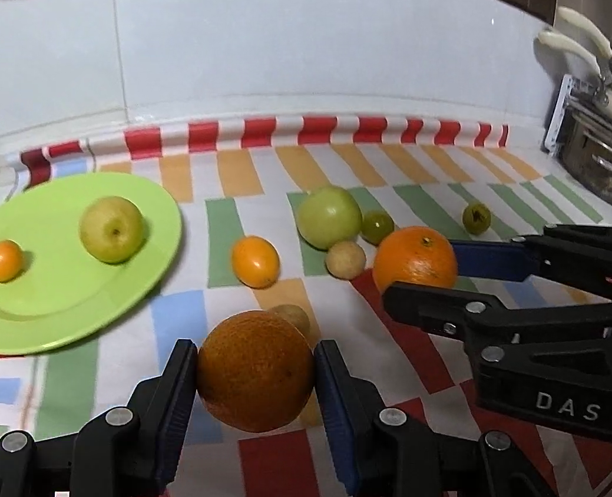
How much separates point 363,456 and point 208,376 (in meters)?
0.053

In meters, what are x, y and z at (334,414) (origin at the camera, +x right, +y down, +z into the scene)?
(0.008, 0.041, 0.083)

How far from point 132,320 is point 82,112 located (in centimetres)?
29.0

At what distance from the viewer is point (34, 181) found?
1.125 feet

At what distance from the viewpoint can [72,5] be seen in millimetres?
262

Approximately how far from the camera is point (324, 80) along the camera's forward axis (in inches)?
16.71

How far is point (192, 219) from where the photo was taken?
30.4 cm

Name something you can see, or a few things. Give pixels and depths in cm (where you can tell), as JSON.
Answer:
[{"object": "green plate", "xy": [35, 310], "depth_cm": 19.9}, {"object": "small orange", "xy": [3, 261], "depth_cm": 20.1}, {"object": "metal pot", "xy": [600, 163]}, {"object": "yellow-green apple", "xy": [112, 229], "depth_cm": 22.4}]

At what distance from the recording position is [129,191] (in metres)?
0.305

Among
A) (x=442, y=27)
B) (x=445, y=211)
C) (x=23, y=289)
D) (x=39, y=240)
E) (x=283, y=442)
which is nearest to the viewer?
(x=283, y=442)

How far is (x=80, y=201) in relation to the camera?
0.295 meters

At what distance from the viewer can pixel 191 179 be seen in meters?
0.358

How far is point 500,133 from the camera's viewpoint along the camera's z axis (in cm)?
53.4

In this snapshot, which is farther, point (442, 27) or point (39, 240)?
point (442, 27)

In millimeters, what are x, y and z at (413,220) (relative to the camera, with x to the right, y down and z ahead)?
(104, -27, 337)

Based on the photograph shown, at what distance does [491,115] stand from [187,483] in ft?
2.092

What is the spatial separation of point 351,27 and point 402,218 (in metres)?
0.249

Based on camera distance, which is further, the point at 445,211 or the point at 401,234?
the point at 445,211
